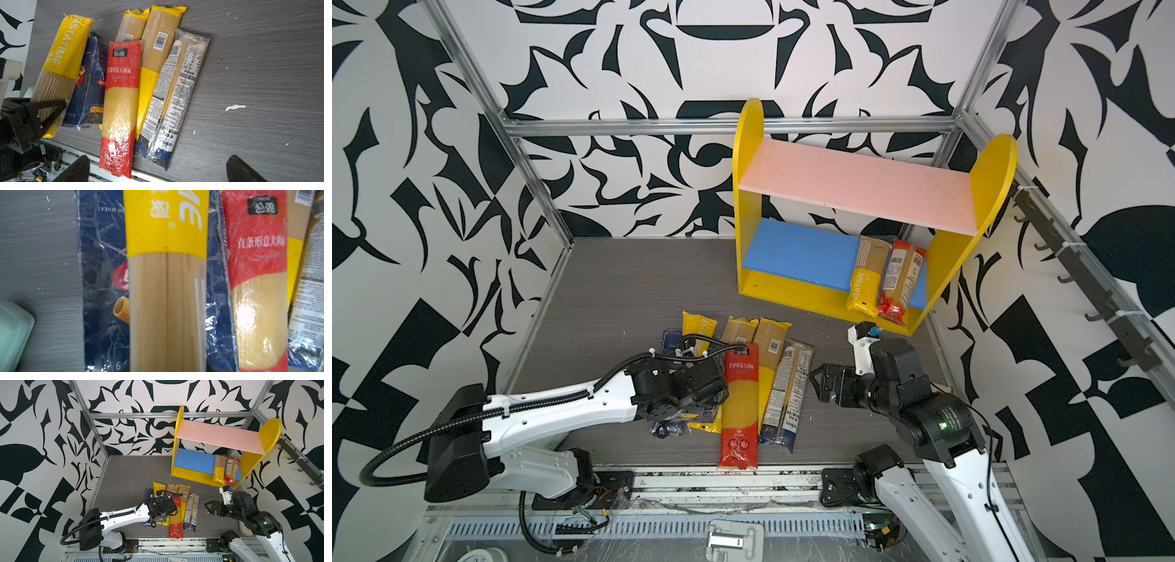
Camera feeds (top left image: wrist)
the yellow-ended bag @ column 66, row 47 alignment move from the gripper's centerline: 20 cm to the left; 1 cm up
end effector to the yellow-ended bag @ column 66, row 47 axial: 24 cm
